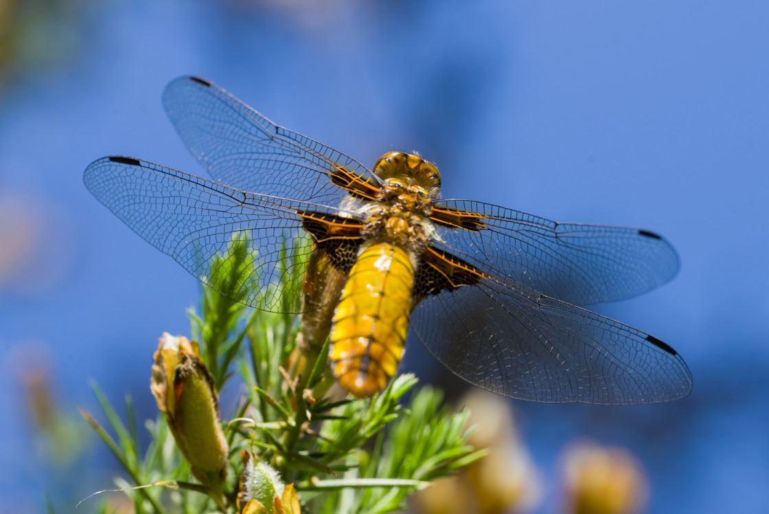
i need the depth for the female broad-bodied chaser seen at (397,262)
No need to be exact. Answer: roughly 0.08 meters
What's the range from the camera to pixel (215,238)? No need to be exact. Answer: roughly 0.09 meters
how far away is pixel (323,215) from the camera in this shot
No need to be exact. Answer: roughly 0.09 meters
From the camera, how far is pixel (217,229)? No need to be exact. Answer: roughly 0.09 meters
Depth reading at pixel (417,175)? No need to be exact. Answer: roughly 0.10 meters
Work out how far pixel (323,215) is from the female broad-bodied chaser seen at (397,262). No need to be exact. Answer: roughly 0.01 meters
